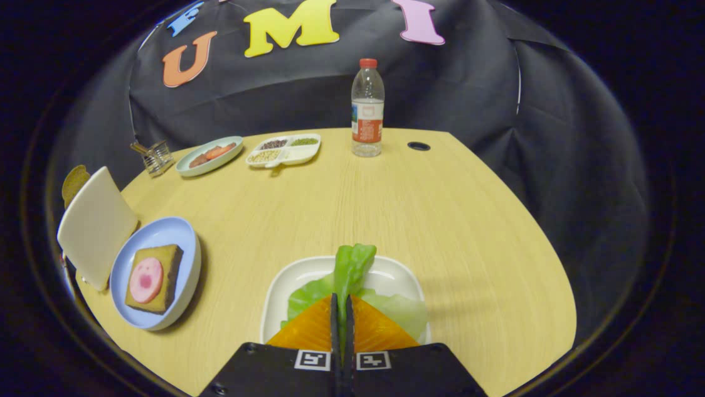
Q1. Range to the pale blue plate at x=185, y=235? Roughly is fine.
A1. 8 inches

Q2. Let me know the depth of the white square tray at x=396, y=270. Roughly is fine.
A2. 7 inches

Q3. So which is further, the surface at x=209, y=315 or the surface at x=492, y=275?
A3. the surface at x=492, y=275

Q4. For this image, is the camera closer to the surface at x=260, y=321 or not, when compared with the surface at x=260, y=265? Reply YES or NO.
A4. YES

